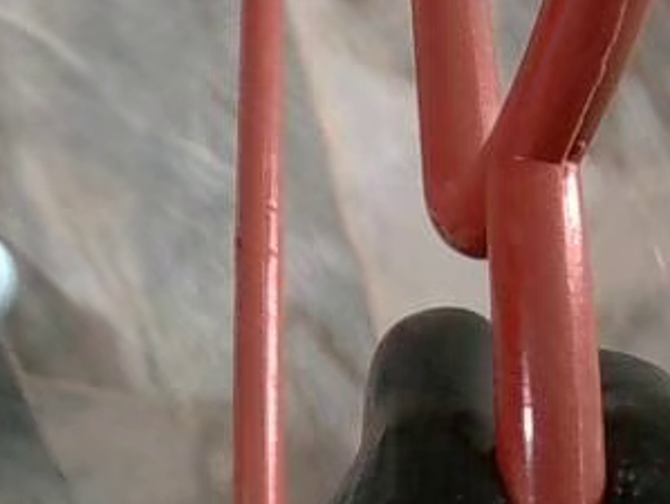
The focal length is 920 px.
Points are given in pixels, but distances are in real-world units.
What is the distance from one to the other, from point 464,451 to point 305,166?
0.696m

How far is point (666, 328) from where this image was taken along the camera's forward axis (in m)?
0.640

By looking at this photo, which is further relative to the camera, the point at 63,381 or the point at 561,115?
the point at 63,381

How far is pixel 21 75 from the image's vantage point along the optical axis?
0.867 m

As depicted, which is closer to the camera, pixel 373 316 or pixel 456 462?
pixel 456 462

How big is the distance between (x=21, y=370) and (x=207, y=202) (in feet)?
0.714

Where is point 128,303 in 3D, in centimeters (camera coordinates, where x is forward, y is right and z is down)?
(78.2, -16.9, 4.5)

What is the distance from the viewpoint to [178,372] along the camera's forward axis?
0.752 metres

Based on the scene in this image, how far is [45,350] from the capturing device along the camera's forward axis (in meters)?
0.803

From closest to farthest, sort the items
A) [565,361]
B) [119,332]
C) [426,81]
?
1. [565,361]
2. [426,81]
3. [119,332]

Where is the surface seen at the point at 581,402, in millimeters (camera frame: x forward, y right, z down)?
(61, 17, 11)

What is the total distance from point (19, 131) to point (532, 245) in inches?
33.51

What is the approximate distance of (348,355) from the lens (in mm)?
706

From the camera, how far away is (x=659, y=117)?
0.674m

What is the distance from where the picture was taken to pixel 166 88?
2.677 ft

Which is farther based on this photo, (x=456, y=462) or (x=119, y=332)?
(x=119, y=332)

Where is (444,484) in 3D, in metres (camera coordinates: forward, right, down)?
(0.061, 0.008, 0.016)

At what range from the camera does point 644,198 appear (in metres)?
0.665

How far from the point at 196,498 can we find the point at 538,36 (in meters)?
0.704

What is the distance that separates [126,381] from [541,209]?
73.6 centimetres

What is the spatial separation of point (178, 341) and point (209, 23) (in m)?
0.278

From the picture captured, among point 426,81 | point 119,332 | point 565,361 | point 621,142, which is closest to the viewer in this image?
point 565,361

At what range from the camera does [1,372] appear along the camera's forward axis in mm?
816
